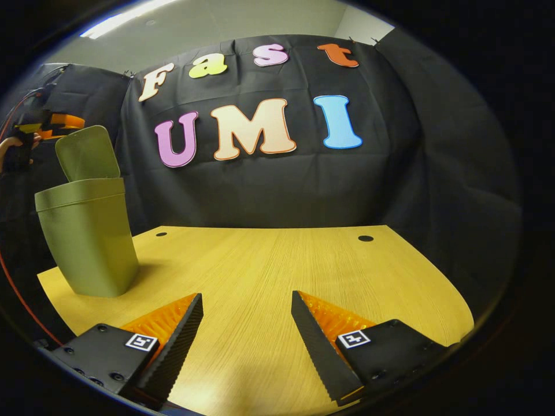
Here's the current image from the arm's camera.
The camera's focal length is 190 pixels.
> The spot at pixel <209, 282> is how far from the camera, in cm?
34.7 cm from the camera.
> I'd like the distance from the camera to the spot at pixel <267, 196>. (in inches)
That's 30.4 in.
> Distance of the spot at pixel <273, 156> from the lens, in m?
That's 0.746 m.
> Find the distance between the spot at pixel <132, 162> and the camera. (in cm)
That's 87.9 cm.
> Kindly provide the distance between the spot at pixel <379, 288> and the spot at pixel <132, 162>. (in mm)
Somewhere around 1314 mm.
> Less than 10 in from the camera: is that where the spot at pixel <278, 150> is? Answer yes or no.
no
